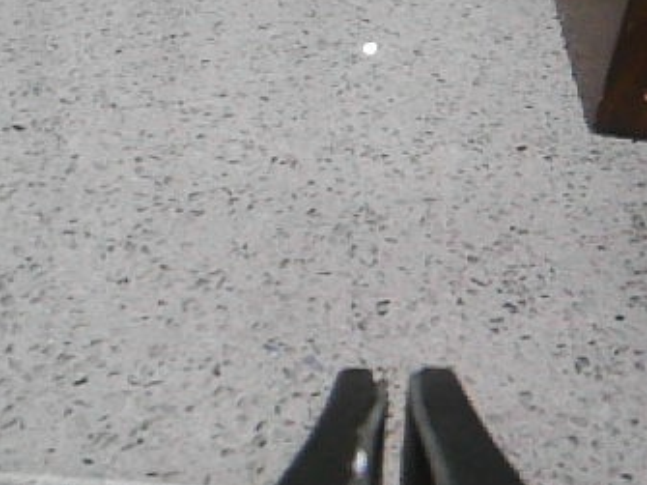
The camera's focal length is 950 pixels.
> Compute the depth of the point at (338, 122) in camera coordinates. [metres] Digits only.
0.246
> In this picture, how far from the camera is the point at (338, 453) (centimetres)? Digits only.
9.2
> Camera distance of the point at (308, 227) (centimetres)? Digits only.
21.3
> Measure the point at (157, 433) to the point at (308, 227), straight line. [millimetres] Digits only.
62
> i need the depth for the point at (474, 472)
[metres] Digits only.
0.089
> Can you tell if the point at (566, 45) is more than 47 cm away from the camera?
No.
